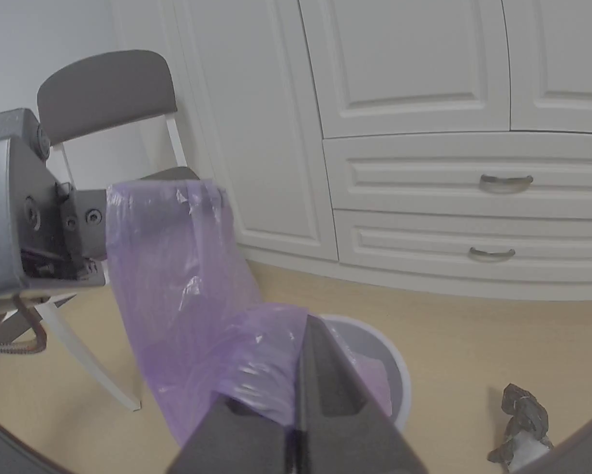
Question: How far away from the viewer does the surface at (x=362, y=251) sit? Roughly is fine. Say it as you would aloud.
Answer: six hundred eighty-three millimetres

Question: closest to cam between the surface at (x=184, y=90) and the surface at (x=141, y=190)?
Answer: the surface at (x=141, y=190)

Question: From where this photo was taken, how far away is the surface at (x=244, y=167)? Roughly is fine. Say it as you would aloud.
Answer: seven hundred ten millimetres

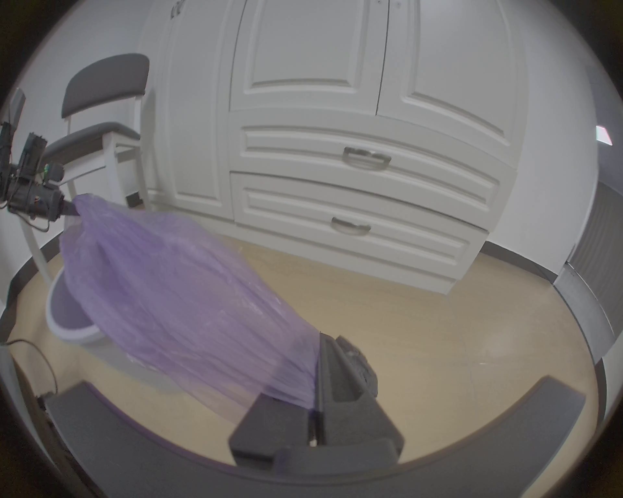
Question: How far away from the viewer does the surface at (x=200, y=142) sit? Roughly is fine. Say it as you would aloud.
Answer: four hundred forty-four millimetres

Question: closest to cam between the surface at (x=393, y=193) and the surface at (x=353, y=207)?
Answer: the surface at (x=393, y=193)

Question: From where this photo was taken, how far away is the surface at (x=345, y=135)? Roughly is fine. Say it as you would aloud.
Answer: three hundred thirty-nine millimetres

